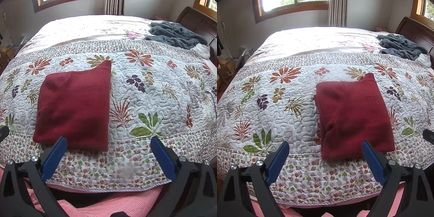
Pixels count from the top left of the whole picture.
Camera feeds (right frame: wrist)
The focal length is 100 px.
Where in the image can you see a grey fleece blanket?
[402,45]

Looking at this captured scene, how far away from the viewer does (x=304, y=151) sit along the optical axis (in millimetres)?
275

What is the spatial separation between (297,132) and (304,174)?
0.132 meters

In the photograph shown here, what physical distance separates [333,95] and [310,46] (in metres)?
0.625

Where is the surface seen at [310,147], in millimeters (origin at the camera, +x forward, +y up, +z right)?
(283, -114, -44)

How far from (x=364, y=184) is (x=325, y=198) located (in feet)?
0.384

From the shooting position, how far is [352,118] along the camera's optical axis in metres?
0.291

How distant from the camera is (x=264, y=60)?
2.001ft

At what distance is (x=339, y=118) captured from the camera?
11.07 inches

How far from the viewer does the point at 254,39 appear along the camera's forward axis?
1375 millimetres

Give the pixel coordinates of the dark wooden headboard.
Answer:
(433, 45)

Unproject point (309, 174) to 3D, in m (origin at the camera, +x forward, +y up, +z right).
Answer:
(0.232, -0.177, -0.043)

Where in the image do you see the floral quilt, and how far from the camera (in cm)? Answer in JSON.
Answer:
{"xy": [275, 106], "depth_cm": 35.8}

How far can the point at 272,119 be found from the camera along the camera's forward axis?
0.322 meters

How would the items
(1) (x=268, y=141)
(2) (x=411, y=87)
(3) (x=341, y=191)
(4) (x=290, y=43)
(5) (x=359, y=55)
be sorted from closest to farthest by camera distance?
(3) (x=341, y=191), (1) (x=268, y=141), (2) (x=411, y=87), (5) (x=359, y=55), (4) (x=290, y=43)

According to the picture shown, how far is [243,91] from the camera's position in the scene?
41.8cm

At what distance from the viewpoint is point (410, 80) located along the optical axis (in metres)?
0.486

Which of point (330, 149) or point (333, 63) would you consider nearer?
point (330, 149)

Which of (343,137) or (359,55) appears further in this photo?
(359,55)

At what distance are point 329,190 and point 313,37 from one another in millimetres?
1156

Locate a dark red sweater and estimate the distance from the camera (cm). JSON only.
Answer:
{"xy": [352, 115], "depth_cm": 29.6}
